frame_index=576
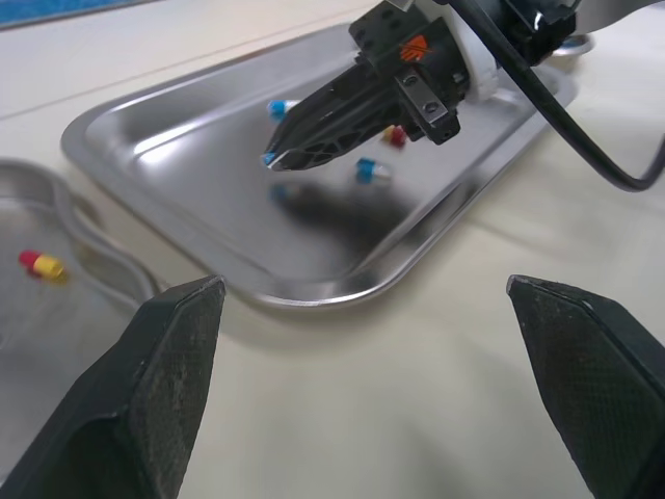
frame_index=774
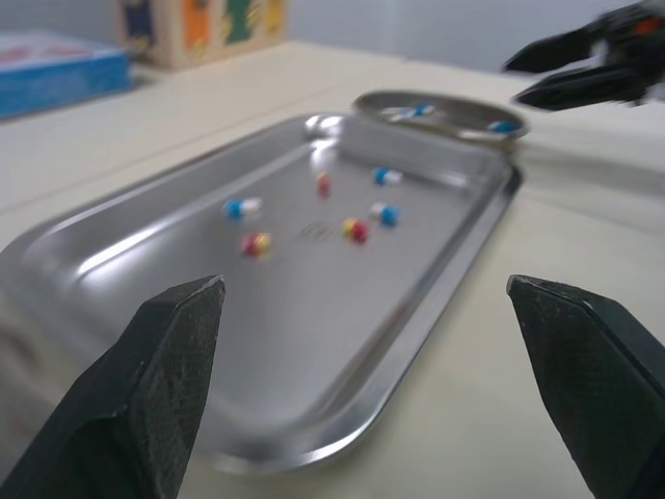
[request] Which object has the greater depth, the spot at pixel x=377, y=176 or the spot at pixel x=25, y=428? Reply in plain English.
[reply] That's the spot at pixel x=377, y=176.
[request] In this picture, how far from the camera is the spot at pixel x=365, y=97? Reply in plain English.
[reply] The spot at pixel x=365, y=97 sits about 45.7 centimetres away.
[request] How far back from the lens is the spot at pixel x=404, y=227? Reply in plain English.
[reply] Somewhere near 27.4 centimetres.
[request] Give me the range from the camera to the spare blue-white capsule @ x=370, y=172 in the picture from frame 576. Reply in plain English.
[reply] Looks like 23.4 centimetres.
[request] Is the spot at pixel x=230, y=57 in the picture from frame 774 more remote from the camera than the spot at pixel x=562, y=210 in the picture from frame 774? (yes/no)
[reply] yes
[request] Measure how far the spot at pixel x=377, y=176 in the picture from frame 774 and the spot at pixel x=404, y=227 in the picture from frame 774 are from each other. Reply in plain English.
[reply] They're about 7.4 centimetres apart.
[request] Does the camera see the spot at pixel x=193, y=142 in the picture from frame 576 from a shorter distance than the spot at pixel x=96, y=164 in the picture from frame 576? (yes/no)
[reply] no
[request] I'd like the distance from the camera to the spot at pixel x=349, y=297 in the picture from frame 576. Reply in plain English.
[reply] Approximately 13.9 centimetres.
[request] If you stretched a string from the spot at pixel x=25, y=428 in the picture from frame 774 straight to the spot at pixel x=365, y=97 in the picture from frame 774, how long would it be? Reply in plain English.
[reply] It comes to 41.8 centimetres.
